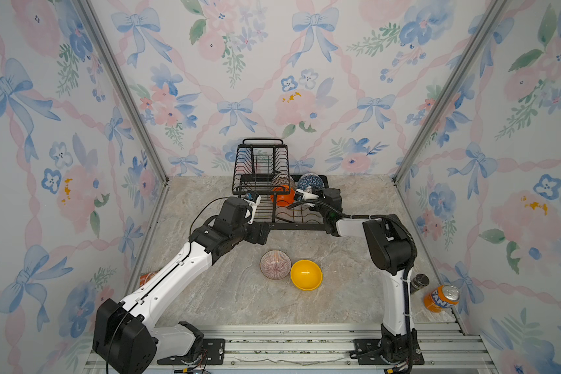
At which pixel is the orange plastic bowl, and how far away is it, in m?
(281, 189), 0.837 m
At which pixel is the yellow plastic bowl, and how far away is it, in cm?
(306, 274), 88.0 cm
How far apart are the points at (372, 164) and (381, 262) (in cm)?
74.4
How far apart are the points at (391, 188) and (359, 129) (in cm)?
35.9
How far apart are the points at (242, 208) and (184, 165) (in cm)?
72.8
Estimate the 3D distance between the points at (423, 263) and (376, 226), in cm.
50.1
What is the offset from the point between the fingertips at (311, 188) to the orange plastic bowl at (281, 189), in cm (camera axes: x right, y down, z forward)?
-14.4, 1.7, -22.3
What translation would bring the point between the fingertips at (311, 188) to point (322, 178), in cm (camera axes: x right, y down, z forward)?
5.9, -4.8, 5.3
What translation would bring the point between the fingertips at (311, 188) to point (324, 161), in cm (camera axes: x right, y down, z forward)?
8.8, -13.9, 14.1
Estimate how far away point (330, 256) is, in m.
0.964
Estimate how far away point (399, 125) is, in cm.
104.3
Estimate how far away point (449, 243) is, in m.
0.924
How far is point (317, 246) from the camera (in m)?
0.995
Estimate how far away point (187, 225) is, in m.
1.055
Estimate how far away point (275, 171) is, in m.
1.132
